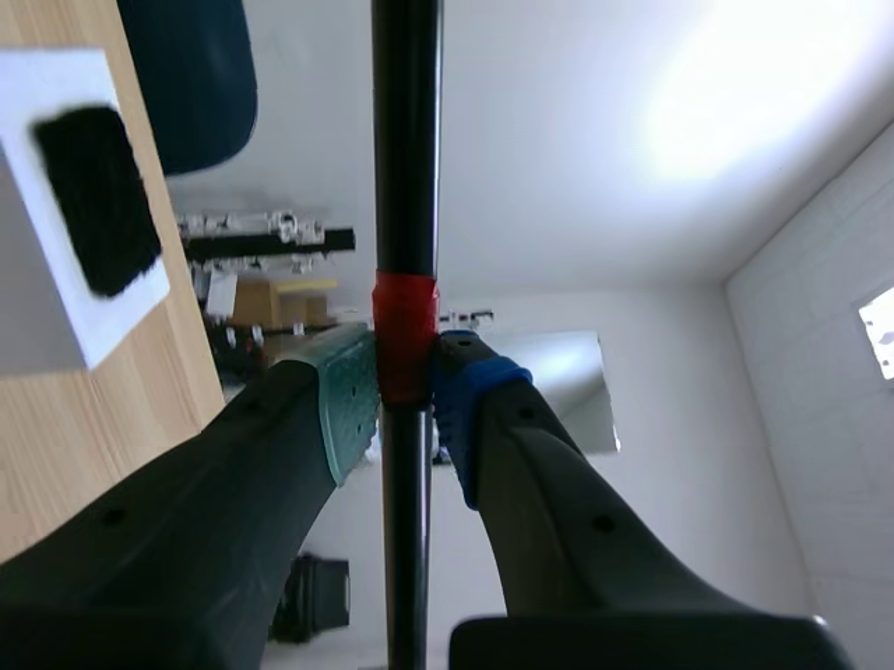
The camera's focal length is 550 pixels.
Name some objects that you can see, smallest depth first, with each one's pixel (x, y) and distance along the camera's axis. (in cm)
white box: [50, 320]; 27.2 cm
dark blue chair: [193, 62]; 56.9 cm
cardboard box: [256, 302]; 233.0 cm
cardboard box: [308, 310]; 255.2 cm

